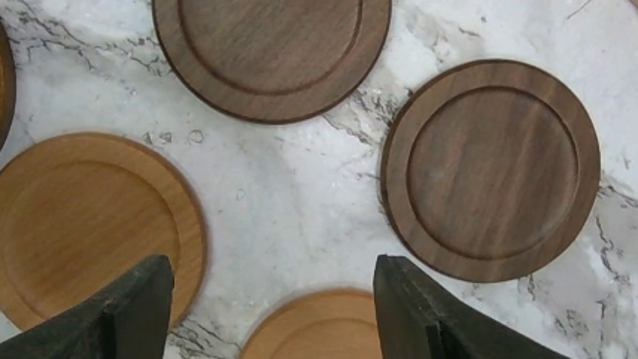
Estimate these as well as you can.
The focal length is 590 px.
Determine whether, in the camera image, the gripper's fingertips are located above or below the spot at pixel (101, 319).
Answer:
Above
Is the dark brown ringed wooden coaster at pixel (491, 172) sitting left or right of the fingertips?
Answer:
Right
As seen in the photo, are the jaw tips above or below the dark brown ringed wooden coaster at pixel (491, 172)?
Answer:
Below
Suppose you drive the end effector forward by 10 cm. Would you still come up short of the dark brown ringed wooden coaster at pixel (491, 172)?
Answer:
Nope
